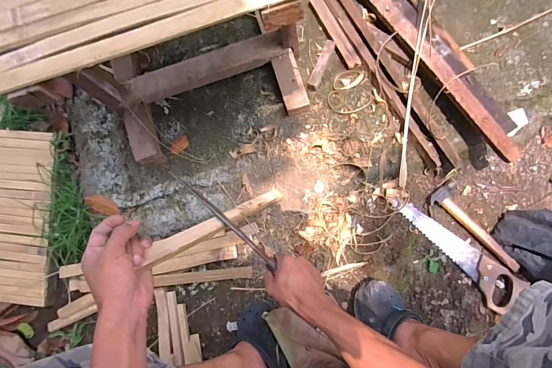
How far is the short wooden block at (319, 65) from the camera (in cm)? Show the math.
Edges: (331, 40), (310, 90)
Actual span across the line of sight ≈ 13.3 cm
Apparent span = √((331 − 310)² + (90 − 40)²) = 54 px
Focal length ≈ 320 px
Distance from the camera = focal length × actual span ÷ apparent span = 320 × 13.3 ÷ 54 = 78.8 cm
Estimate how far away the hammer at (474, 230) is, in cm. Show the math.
Edges: (441, 186), (515, 273)
Actual span across the line of sight ≈ 26.8 cm
Apparent span = √((515 − 441)² + (273 − 186)²) = 114 px
Distance from the camera = focal length × actual span ÷ apparent span = 320 × 26.8 ÷ 114 = 75.2 cm
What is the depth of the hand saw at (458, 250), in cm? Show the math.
Edges: (397, 209), (519, 295)
Actual span across the line of sight ≈ 34.6 cm
Apparent span = √((519 − 397)² + (295 − 209)²) = 149 px
Distance from the camera = focal length × actual span ÷ apparent span = 320 × 34.6 ÷ 149 = 74.3 cm
